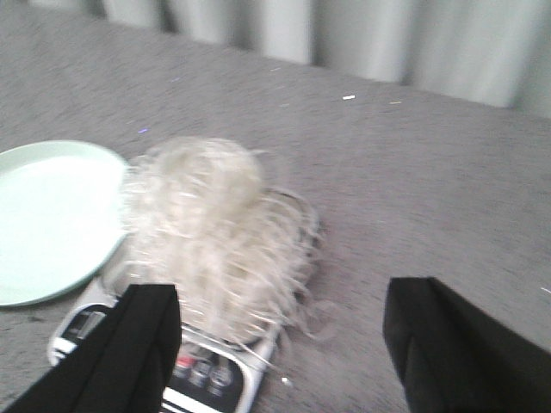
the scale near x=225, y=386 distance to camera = 29.5 centimetres
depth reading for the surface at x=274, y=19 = 57.7 centimetres
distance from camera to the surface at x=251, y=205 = 30.8 centimetres
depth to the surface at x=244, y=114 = 52.3 centimetres
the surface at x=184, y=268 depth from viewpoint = 28.8 centimetres
